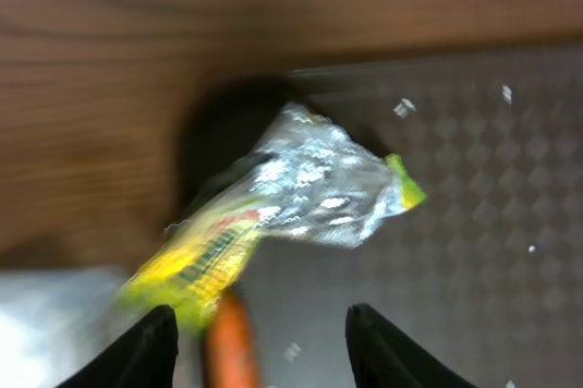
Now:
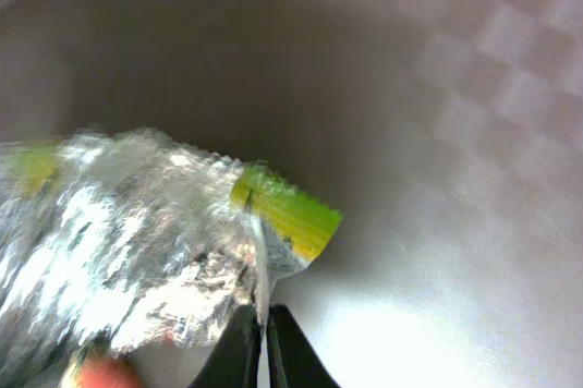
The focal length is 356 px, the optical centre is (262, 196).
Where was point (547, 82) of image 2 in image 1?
[493, 209]
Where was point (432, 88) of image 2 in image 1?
[441, 199]
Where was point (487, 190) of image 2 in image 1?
[459, 254]
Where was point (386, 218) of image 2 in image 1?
[407, 257]
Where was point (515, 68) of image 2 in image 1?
[480, 199]
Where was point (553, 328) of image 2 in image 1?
[481, 337]
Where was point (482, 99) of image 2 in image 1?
[463, 210]
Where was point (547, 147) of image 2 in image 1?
[489, 240]
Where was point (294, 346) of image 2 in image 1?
on the gripper
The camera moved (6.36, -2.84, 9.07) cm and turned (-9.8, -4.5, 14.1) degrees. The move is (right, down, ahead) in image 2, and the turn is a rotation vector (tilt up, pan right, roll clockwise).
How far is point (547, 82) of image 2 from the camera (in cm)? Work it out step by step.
Same point in image 1: (493, 209)
Lens distortion: small
With the camera's turn undone = (493, 209) rotated by (9.8, 4.5, -14.1) degrees = (529, 82)
Disparity in x = 529 − 547 = -18 px
Pixels from centre = 529 − 262 = 267 px
Depth = (focal length × move right − pixels from centre × move ahead) / disparity = (356 × 6.36 − 267 × 9.07) / (-18) = (2264.16 − 2421.69) / (-18) = -157.53 / (-18) = 8.8 cm
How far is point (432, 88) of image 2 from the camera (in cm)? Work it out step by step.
Same point in image 1: (441, 199)
Lens distortion: small
With the camera's turn undone = (441, 199) rotated by (9.8, 4.5, -14.1) degrees = (470, 86)
Disparity in x = 470 − 432 = 38 px
Pixels from centre = 470 − 262 = 208 px
Depth = (focal length × move right − pixels from centre × move ahead) / disparity = (356 × 6.36 − 208 × 9.07) / 38 = (2264.16 − 1886.56) / 38 = 377.6 / 38 = 9.9 cm
